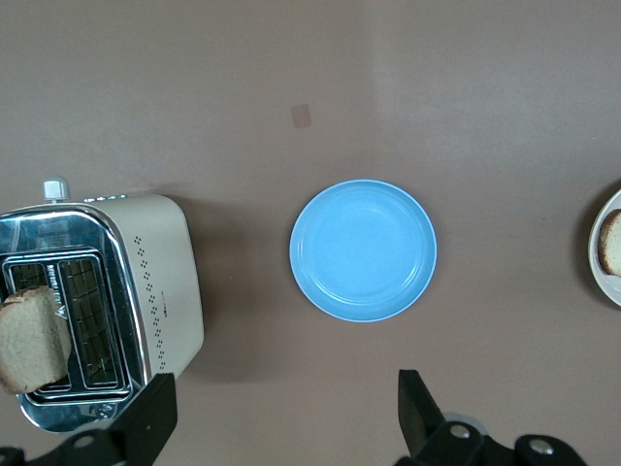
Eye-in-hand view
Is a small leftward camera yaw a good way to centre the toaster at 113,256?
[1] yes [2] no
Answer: 1
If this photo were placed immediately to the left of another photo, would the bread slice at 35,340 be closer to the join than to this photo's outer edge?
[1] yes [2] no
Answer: 2
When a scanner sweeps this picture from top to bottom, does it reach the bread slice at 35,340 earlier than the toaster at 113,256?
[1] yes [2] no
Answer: 2
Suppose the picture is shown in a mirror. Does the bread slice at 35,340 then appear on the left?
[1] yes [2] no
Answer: 2
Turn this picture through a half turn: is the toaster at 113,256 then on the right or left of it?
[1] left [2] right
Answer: 2
